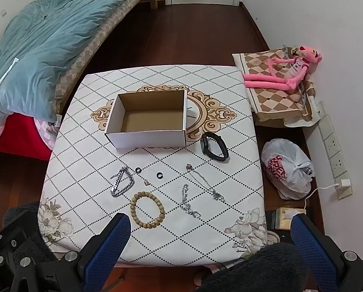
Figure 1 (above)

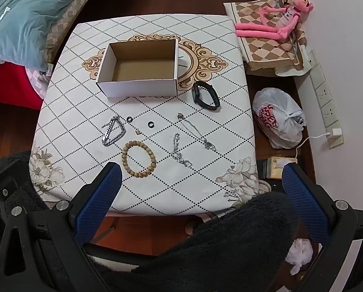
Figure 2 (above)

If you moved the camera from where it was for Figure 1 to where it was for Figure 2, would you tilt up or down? Down.
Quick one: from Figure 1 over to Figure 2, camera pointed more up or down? Down.
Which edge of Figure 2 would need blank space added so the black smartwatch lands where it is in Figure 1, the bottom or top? Top.
